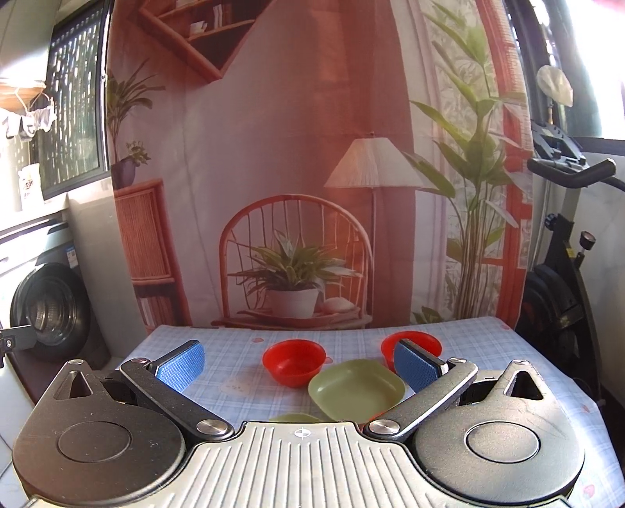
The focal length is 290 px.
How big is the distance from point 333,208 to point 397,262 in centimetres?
22.1

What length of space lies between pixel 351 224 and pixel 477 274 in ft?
1.288

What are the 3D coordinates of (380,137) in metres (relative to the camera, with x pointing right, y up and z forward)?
(0.189, 0.322, 0.623)

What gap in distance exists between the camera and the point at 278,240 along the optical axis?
0.739 metres

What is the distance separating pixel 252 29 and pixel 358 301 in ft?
2.596

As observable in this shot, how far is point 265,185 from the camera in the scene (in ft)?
2.269

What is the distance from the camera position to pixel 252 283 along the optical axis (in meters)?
0.790

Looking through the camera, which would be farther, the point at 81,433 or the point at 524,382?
the point at 524,382

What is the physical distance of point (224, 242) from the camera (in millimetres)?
755

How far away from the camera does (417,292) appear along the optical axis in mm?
762

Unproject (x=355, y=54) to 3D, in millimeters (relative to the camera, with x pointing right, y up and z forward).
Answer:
(132, 529, 553)

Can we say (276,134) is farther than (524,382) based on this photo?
Yes

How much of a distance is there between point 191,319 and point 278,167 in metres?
0.517

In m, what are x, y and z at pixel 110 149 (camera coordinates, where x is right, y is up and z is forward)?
(-0.569, 0.372, 0.680)

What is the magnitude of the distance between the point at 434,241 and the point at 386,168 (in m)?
0.229

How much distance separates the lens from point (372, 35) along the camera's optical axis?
526 millimetres

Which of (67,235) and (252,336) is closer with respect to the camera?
(252,336)

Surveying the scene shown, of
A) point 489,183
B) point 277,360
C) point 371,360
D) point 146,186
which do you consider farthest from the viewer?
point 146,186

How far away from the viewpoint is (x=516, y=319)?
737 millimetres

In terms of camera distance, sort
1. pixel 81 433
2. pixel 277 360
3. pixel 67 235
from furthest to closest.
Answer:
pixel 67 235 → pixel 277 360 → pixel 81 433

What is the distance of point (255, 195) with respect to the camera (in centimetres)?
70.3

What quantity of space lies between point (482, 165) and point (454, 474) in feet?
2.593

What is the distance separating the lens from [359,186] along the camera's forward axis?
26.46 inches
